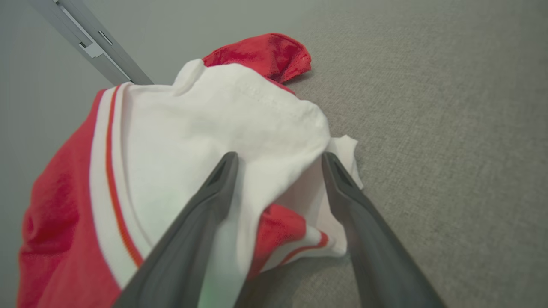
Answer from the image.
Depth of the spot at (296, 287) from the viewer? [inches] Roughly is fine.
4 in
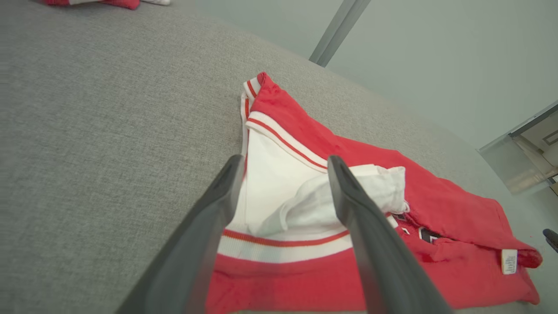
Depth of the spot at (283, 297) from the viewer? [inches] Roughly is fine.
5 in
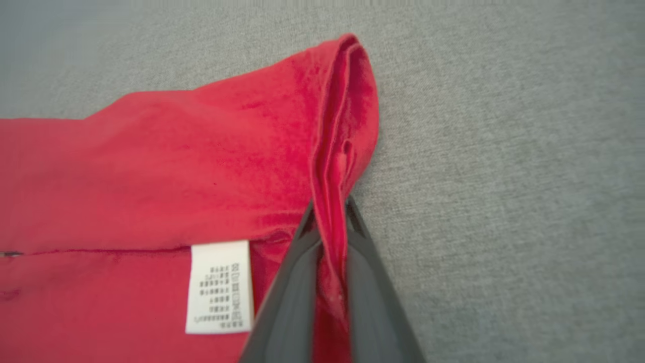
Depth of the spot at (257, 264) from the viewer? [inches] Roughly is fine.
4 in
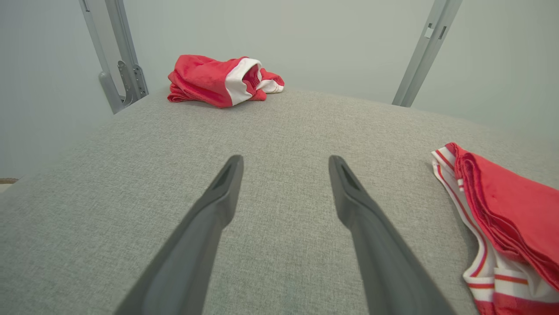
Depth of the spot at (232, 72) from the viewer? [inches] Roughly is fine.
12 in
